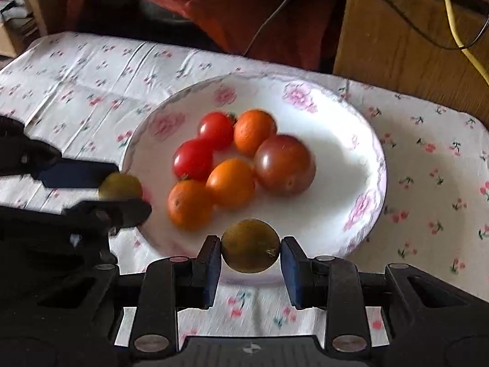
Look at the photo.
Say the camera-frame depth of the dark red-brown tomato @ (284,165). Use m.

0.214

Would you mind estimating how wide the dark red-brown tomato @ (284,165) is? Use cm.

4.0

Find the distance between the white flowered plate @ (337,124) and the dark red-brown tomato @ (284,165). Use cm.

7.3

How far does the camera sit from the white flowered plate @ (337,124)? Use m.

0.260

